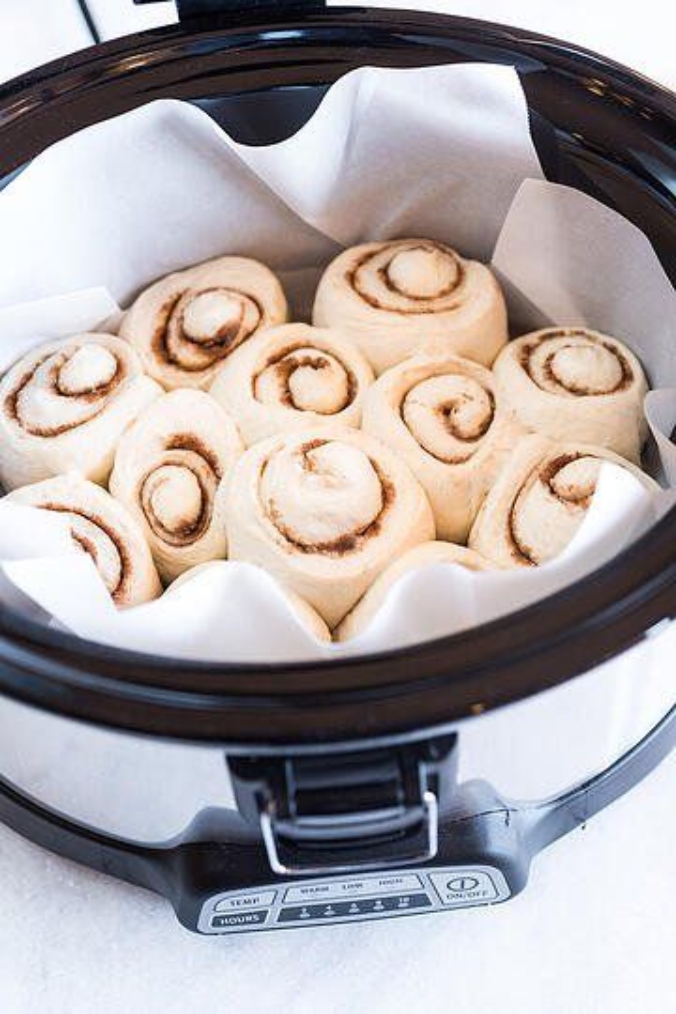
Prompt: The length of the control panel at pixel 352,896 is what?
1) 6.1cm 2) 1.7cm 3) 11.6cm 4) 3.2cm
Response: 3

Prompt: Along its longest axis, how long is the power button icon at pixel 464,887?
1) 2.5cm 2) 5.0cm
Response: 1

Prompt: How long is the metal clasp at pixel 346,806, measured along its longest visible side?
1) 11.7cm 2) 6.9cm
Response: 2

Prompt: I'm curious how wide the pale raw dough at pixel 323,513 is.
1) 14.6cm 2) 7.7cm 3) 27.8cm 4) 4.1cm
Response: 2

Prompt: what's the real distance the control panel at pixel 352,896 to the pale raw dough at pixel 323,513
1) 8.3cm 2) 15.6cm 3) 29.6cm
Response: 2

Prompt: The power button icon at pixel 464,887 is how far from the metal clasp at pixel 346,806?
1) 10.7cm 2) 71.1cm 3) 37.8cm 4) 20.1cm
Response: 1

